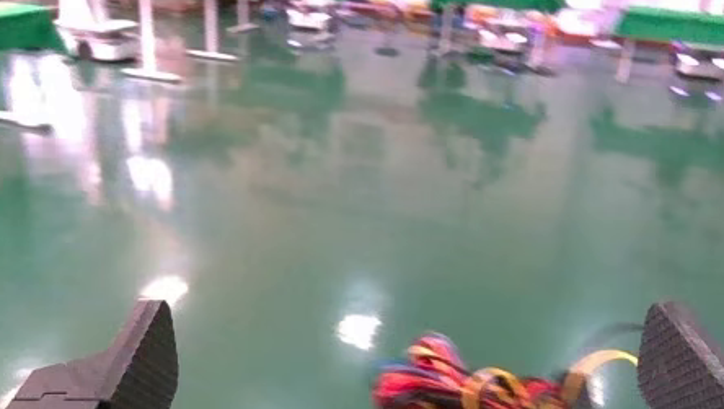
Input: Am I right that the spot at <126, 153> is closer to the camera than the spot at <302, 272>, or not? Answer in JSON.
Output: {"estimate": false}
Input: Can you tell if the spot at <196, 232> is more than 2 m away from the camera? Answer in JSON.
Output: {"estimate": true}
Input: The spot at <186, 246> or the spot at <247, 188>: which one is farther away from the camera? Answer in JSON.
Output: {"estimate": "spot at <247, 188>"}
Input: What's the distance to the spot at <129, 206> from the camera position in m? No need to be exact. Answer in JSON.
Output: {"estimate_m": 3.0}
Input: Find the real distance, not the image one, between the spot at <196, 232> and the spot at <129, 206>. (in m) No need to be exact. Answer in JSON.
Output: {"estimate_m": 0.4}
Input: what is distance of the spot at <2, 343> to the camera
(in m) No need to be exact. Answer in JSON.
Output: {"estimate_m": 2.1}
